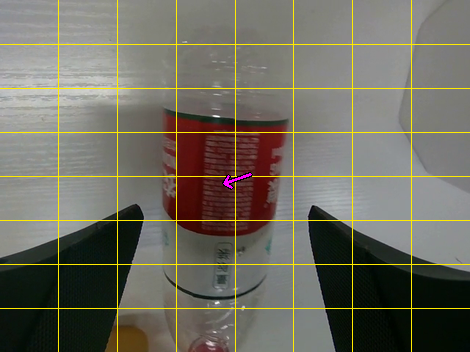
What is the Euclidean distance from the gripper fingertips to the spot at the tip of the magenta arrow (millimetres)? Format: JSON {"result_mm": 32}
